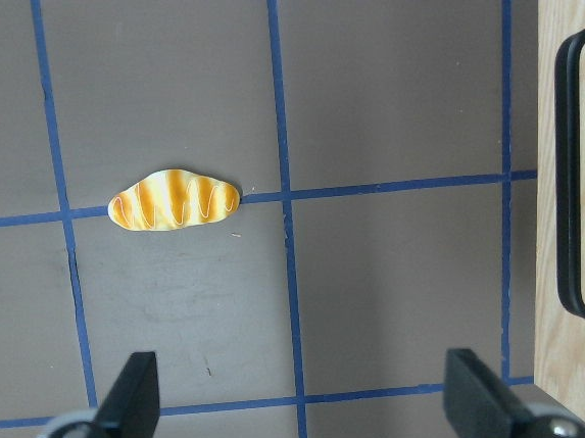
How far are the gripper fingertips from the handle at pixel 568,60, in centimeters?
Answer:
That's about 29.3 centimeters.
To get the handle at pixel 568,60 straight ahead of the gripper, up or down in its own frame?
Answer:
Move the gripper up.
